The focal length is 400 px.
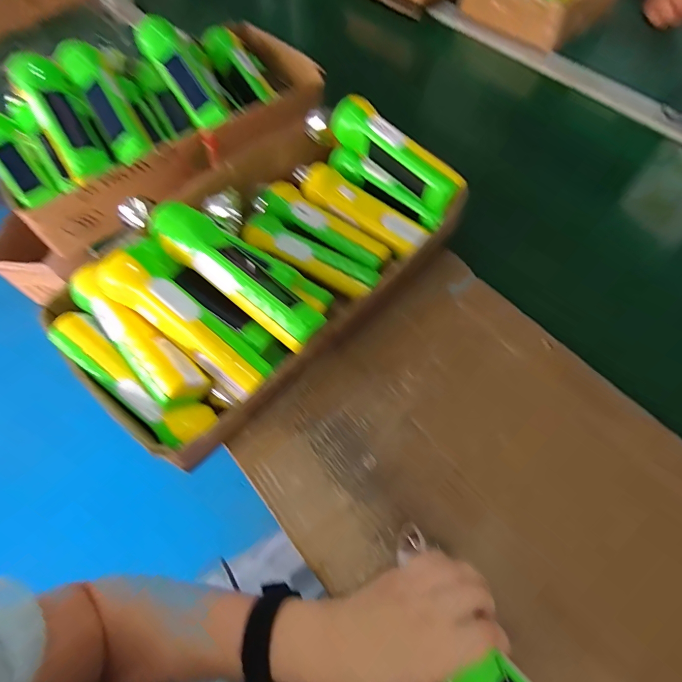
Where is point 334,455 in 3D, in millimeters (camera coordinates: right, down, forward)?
(-7, 111, 384)

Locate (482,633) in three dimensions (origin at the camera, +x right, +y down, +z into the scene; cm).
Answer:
(9.7, 20.2, 27.3)

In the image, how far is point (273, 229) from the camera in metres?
0.452

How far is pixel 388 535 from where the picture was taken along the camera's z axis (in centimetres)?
34.9

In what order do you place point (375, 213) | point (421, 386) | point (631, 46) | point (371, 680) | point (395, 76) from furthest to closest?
point (395, 76), point (631, 46), point (375, 213), point (421, 386), point (371, 680)

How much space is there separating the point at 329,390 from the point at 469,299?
0.193 metres

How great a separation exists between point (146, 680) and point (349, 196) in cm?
48.2

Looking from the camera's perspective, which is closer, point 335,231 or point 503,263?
point 335,231

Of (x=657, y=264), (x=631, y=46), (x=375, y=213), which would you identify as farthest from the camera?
(x=631, y=46)

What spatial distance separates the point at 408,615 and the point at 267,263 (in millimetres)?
312

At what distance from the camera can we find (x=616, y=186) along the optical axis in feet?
2.801

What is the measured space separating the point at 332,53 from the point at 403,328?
52.90 inches

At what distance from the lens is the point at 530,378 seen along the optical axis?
407mm

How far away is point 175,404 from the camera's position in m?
0.341

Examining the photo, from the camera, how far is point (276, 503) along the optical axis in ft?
1.210

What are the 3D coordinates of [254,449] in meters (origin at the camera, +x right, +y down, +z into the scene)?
(-0.086, 0.108, 0.392)

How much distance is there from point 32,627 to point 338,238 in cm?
40.0

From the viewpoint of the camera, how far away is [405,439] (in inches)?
15.45

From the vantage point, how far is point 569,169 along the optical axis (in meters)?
0.894

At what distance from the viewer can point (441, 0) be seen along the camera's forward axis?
2.412 ft

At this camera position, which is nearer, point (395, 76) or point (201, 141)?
point (201, 141)

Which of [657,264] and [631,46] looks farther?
[631,46]

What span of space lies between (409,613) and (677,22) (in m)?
0.980
